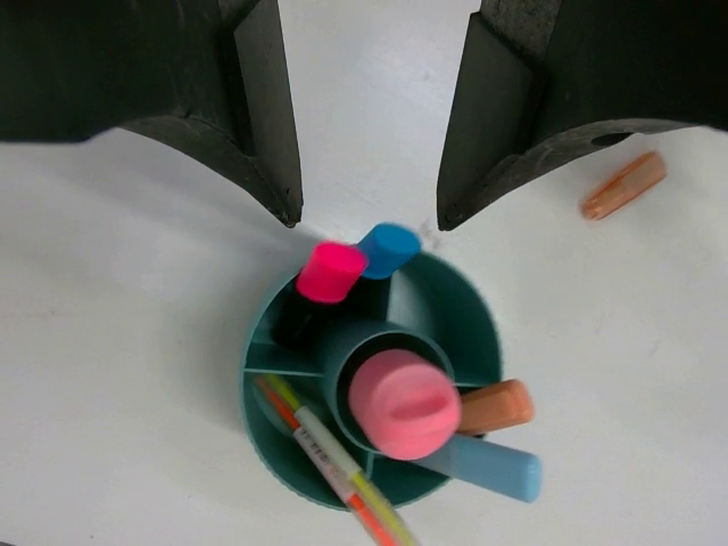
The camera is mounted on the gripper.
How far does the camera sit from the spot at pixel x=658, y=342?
About 400 mm.

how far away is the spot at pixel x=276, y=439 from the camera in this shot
Somewhere near 272 mm.

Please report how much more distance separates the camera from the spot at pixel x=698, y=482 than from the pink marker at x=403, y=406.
It's 241 mm deeper.

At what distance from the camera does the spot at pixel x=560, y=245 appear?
Approximately 372 mm.

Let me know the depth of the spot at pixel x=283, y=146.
Close to 109 mm.

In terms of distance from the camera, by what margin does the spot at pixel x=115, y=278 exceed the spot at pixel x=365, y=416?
Looks like 109 mm.

